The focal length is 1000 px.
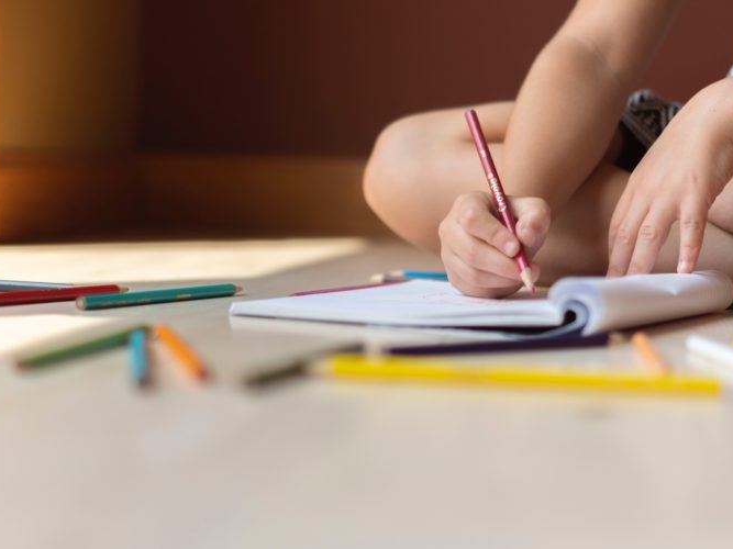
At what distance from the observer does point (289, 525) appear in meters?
0.34

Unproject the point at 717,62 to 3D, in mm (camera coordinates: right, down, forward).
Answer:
(625, -379, 1794)

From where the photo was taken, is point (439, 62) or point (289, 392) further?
point (439, 62)

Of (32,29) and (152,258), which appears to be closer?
(152,258)

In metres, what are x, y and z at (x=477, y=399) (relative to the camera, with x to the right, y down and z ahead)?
(0.05, 0.06, 0.49)

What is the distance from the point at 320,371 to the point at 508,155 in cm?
46

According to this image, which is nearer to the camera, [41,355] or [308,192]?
[41,355]

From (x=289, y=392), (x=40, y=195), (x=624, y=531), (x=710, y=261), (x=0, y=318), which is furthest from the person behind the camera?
(x=40, y=195)

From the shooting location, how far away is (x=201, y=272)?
1119 mm

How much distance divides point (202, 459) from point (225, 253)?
101 centimetres

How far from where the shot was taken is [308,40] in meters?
2.01

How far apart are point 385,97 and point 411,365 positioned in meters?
1.54

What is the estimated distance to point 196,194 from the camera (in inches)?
79.6

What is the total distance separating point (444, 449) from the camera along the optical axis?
419 millimetres

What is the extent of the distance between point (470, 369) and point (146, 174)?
5.35 ft

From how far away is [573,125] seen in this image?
93 cm

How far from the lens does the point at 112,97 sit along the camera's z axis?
2.01 m

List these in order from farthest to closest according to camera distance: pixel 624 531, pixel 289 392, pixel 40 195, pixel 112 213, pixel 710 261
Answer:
pixel 112 213 → pixel 40 195 → pixel 710 261 → pixel 289 392 → pixel 624 531

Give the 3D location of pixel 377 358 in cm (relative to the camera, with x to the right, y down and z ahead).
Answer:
(1, 4, 52)

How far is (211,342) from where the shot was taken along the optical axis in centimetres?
61

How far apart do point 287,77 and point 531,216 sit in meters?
1.40

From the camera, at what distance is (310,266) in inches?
49.5

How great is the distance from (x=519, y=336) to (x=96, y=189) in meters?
1.36
